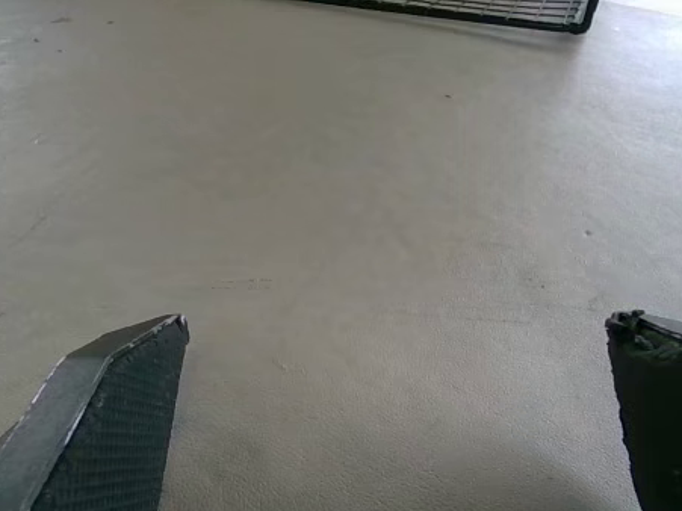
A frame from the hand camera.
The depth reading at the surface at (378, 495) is 9.4 cm.
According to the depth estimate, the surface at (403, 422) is 10.5 cm from the camera.
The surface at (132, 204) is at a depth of 15.4 cm.
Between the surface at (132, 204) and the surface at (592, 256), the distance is 11.6 cm.
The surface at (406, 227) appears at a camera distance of 15.2 cm.
